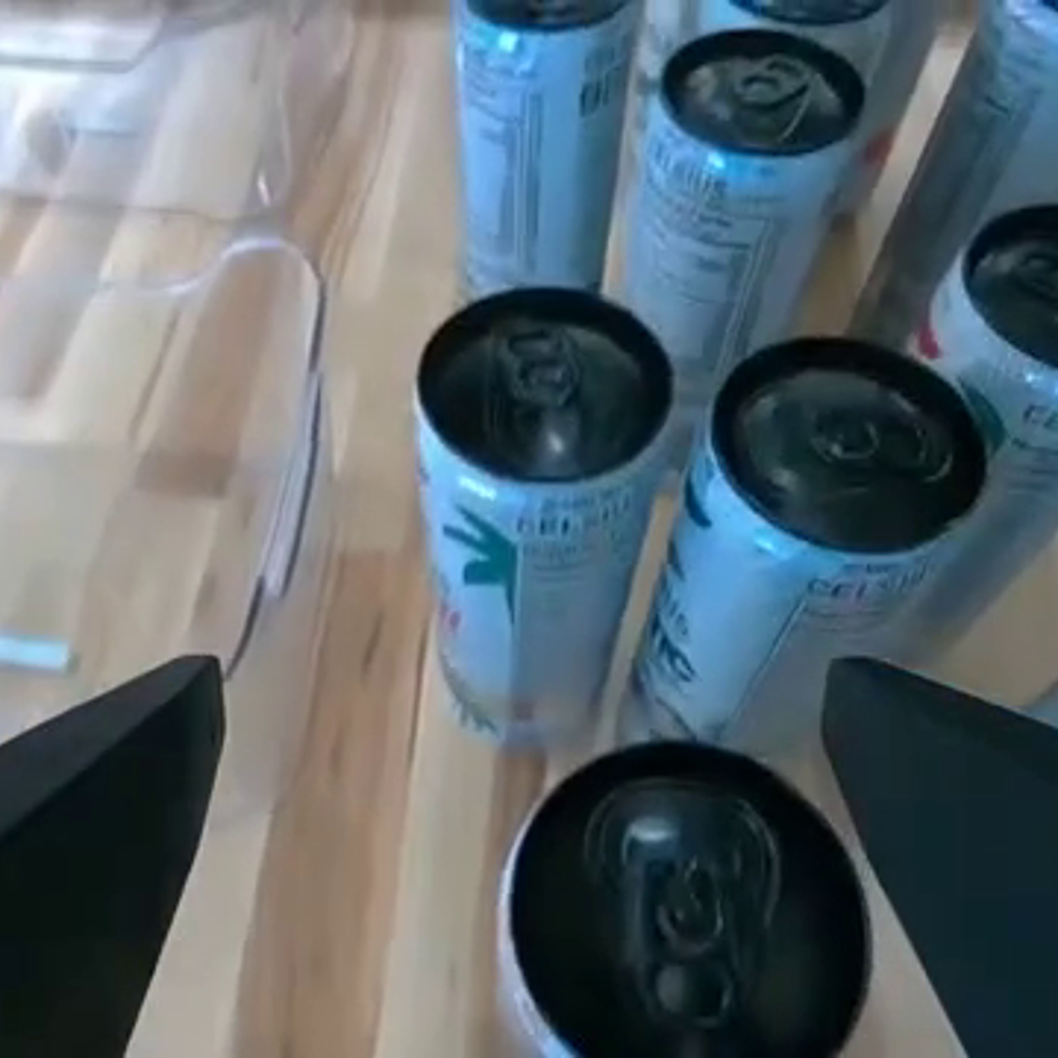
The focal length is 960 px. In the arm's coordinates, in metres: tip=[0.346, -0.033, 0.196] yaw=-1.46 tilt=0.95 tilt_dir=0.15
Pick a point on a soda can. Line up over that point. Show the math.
Soda can: pixel (545, 371)
Going straight down, the gripper lands at: (533, 837)
Gap right in the image ≈ 0.008 m
Gap up in the image ≈ 0.098 m
Image right, in the arm's axes = (cos(yaw), sin(yaw)) = (cos(-1.46), sin(-1.46)) = (0.111, -0.994)
Image up, in the arm's axes = (-sin(yaw), cos(yaw)) = (0.994, 0.111)
Move = gap right · image right + gap up · image up = 0.008 · (0.111, -0.994) + 0.098 · (0.994, 0.111) = (0.098, 0.003) m
Target = tip + move = (0.346, -0.033) + (0.098, 0.003) = (0.444, -0.030) m
Length of the move = √(0.098² + 0.003²) = 0.098 m
Lined up already (within 0.02 m)? 0.098 ≥ 0.02, so no
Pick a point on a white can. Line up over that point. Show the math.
White can: pixel (545, 54)
Going straight down, the gripper lands at: (533, 837)
Gap right in the image ≈ 0.015 m
Gap up in the image ≈ 0.226 m
Image right, in the arm's axes = (cos(yaw), sin(yaw)) = (cos(-1.46), sin(-1.46)) = (0.111, -0.994)
Image up, in the arm's axes = (-sin(yaw), cos(yaw)) = (0.994, 0.111)
Move = gap right · image right + gap up · image up = 0.015 · (0.111, -0.994) + 0.226 · (0.994, 0.111) = (0.226, 0.010) m
Target = tip + move = (0.346, -0.033) + (0.226, 0.010) = (0.572, -0.023) m
Length of the move = √(0.226² + 0.010²) = 0.226 m
Lined up already (within 0.02 m)? 0.226 ≥ 0.02, so no
